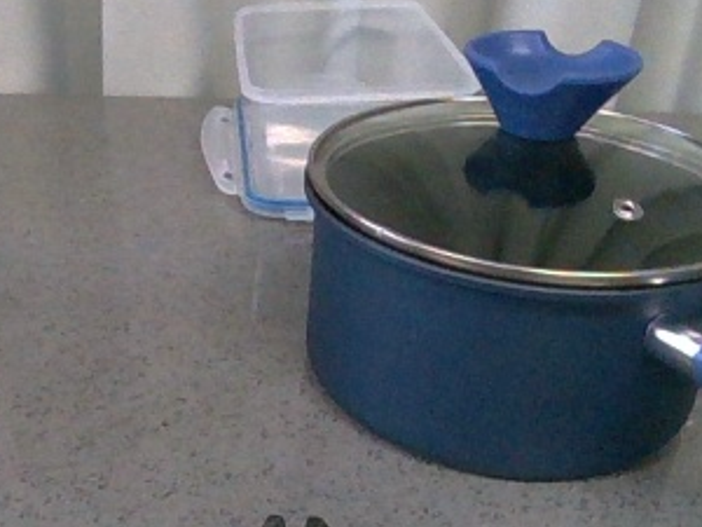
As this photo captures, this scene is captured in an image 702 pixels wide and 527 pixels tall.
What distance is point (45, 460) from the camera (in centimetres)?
33.3

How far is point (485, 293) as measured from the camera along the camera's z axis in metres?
0.31

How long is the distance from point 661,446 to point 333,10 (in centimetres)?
45.0

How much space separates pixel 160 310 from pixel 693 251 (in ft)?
0.76

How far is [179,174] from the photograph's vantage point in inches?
23.23

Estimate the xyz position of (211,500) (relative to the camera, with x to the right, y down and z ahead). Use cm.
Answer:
(-4.9, 8.4, 32.4)

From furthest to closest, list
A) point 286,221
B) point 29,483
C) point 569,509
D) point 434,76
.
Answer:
point 434,76
point 286,221
point 569,509
point 29,483

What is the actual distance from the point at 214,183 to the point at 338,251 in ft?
0.80

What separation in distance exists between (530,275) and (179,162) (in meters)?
0.35

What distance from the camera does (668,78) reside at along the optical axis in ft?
2.56

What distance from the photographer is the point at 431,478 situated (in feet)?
1.14

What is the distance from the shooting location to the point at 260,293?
46.1cm

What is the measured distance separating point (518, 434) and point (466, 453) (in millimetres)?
21

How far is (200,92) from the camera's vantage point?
732 mm

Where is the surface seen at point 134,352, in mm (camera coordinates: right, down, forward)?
(-96, 39, 403)

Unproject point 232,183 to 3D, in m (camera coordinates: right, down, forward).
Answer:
(-0.073, -0.048, 0.570)

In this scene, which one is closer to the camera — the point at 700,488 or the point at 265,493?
the point at 265,493

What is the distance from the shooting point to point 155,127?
0.66m

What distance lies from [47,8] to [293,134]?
0.29 m

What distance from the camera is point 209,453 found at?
1.141 feet

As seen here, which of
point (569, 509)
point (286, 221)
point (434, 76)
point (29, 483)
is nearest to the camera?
point (29, 483)

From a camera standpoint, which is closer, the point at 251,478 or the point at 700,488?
the point at 251,478

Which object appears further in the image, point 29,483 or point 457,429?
point 457,429
